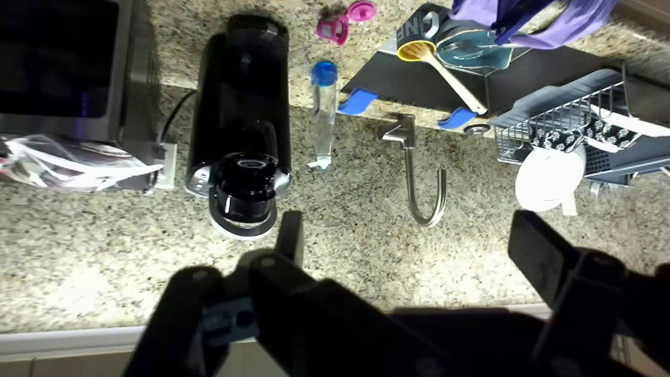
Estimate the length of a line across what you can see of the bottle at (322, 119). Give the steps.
Physical size ≈ 24.7 cm
Edge pixels: (321, 168), (325, 61)
Size in pixels = √((325 − 321)² + (168 − 61)²) = 107 px
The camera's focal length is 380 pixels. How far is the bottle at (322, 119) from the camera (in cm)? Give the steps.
Depth = focal length × physical size / size in pixels = 380 × 24.7 / 107 = 87.7 cm
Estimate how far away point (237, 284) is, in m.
0.11
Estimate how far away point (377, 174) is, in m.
1.17
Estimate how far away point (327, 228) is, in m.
1.08
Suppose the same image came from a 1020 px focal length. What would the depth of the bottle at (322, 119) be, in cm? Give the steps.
Depth = focal length × physical size / size in pixels = 1020 × 24.7 / 107 = 235.5 cm
